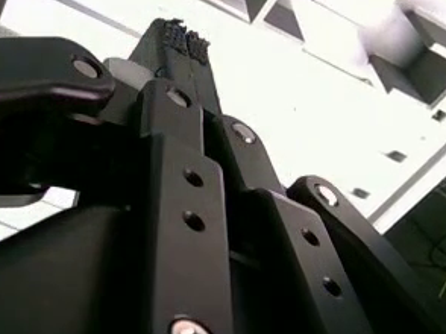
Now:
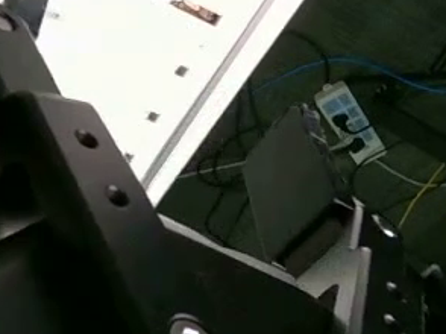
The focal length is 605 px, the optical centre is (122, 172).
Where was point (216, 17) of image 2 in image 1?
[442, 115]
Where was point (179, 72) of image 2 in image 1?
[394, 156]
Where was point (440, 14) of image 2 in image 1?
out of view
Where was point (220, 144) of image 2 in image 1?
hidden
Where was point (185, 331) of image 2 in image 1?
on the gripper
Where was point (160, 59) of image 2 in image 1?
[382, 148]
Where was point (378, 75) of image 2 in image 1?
out of view
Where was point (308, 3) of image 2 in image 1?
hidden
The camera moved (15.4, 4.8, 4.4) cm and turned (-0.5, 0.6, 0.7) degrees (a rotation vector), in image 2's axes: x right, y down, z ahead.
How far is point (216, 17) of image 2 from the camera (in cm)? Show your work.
In image 1: (442, 115)
Lens distortion: small
Without the rotation = (442, 115) rotated by (0.5, -0.6, -0.7) degrees = (433, 106)
Parallax in x = 433 - 216 = 217 px
Pixels from centre = 433 - 122 = 311 px
Depth = (focal length * move right - pixels from centre * move ahead) / parallax = (605 * 15.4 - 311 * 4.4) / 217 = (9317 - 1368.4) / 217 = 7948.6 / 217 = 36.6 cm
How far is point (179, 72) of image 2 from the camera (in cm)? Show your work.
In image 1: (394, 156)
Lens distortion: small
Without the rotation = (394, 156) rotated by (0.5, -0.6, -0.7) degrees = (386, 148)
Parallax in x = 386 - 179 = 207 px
Pixels from centre = 386 - 122 = 264 px
Depth = (focal length * move right - pixels from centre * move ahead) / parallax = (605 * 15.4 - 264 * 4.4) / 207 = (9317 - 1161.6) / 207 = 8155.4 / 207 = 39.4 cm
